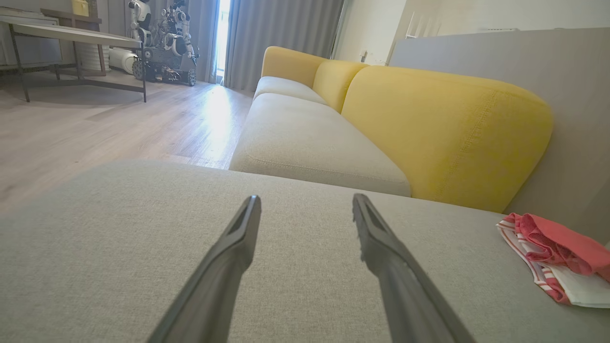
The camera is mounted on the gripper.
- Distance of the spot at pixel (119,117) relative to the spot at pixel (492,46) (mm)? A rough figure will do. Reply in plain English.
- ~2088 mm
- Distance of the spot at pixel (161,59) relative to the spot at pixel (544,301) (mm)? A rough figure will do. Reply in plain English.
- ~3568 mm
- Distance of the spot at pixel (437,212) relative to the spot at pixel (277,322) (mm)? A rough figure will do. Reply in plain English.
- ~415 mm
- Need depth of the spot at pixel (173,78) from the camera. I need it in mm. A rough figure will do. Reply in plain English.
- The spot at pixel (173,78) sits about 2803 mm away.
- The spot at pixel (544,301) — depth (mm)? A rough figure will do. Reply in plain English.
- The spot at pixel (544,301) sits about 304 mm away.
- From the camera, how far is the spot at pixel (492,46) (mm)? A rough figure will do. Reply in plain English.
- Looks like 923 mm.
- Need the camera-distance difference: the spot at pixel (161,59) minus the spot at pixel (437,212). I need it in mm. A rough figure will do. Reply in plain English.
- Close to 2238 mm.
